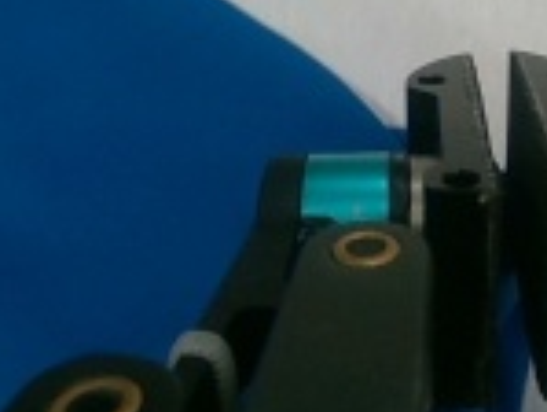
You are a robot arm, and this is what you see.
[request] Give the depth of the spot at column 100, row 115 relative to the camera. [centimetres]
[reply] 15.7 cm
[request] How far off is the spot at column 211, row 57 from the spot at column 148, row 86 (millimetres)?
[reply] 13 mm
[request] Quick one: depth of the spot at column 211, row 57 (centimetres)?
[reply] 15.3 cm
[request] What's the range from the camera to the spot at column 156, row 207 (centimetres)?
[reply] 14.4 cm
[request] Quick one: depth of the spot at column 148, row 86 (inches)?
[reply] 6.1 in
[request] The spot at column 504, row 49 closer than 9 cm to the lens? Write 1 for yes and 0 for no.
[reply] 0
